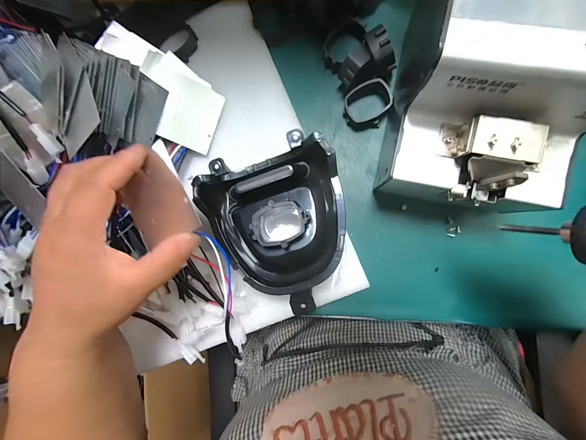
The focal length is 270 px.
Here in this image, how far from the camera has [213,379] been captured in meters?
0.48

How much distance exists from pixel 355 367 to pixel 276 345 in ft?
0.39

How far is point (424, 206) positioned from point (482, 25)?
0.555 feet

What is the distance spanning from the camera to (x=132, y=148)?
199mm

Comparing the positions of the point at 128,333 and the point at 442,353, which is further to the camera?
the point at 128,333

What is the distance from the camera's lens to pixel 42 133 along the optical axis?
259 mm

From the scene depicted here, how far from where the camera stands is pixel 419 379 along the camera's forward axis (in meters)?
0.21

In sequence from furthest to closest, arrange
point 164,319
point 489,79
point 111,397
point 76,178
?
point 164,319 → point 111,397 → point 76,178 → point 489,79

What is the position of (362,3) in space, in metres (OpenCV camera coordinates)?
(0.072, -0.226, 0.283)

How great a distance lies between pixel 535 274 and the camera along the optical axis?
0.25 meters

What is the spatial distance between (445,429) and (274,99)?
0.32 meters

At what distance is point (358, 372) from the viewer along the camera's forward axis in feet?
0.78

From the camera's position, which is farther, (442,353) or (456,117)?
(442,353)

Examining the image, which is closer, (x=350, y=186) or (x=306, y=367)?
(x=306, y=367)

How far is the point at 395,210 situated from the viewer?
11.40 inches

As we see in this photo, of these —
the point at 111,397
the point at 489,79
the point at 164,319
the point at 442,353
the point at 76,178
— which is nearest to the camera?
the point at 489,79

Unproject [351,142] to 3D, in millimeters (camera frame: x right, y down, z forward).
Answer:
(64, -85, 298)

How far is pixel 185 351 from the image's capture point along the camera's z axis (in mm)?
292

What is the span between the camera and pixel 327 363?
264 mm

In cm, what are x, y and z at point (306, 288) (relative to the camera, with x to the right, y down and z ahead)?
(1.2, 6.2, 24.8)

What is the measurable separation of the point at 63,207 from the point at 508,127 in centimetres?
29.4

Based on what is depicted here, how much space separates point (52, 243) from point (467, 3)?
0.932 ft

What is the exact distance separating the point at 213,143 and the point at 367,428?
293 mm
